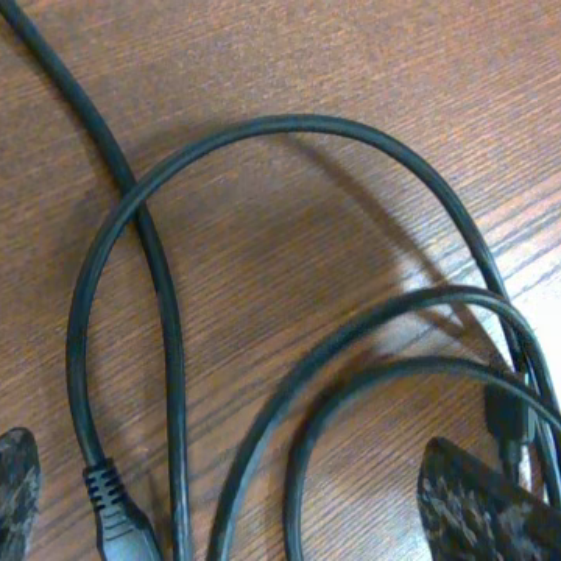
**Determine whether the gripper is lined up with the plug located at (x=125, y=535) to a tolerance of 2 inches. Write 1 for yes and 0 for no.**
0

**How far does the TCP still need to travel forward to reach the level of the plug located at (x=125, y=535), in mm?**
around 27 millimetres

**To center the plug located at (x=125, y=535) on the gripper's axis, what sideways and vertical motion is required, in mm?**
32 millimetres to the left; 56 millimetres down

